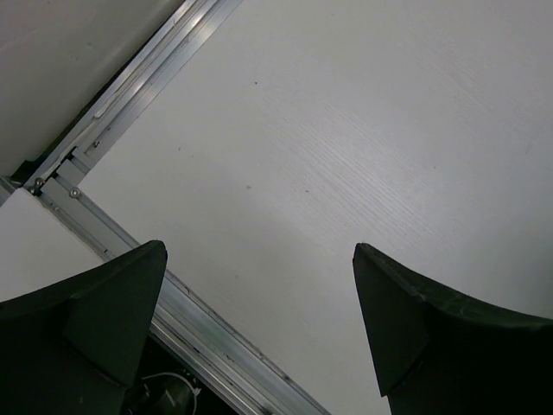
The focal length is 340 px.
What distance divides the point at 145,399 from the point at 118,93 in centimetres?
34.5

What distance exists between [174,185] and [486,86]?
1.255ft

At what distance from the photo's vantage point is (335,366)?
38.4cm

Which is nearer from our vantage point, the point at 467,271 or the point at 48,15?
the point at 48,15

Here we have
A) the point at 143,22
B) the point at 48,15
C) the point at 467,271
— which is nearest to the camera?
the point at 48,15

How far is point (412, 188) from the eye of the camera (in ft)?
1.28

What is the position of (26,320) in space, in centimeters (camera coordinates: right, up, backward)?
(-4.8, -2.1, -6.6)

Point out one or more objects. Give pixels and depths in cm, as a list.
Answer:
- aluminium rail [173, 303]: 39.1 cm

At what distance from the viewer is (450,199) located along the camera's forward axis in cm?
38.9

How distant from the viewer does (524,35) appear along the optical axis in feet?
1.29

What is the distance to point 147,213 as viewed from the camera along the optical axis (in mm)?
395

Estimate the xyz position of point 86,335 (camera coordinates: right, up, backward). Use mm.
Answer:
(-48, -32, -87)

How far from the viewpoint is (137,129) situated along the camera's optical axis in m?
0.40

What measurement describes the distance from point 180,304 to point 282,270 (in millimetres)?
124

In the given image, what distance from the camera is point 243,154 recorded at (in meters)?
0.40

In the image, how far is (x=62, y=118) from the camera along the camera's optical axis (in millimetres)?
429

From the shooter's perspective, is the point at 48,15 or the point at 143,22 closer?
the point at 48,15

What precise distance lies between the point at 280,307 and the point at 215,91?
0.862 feet
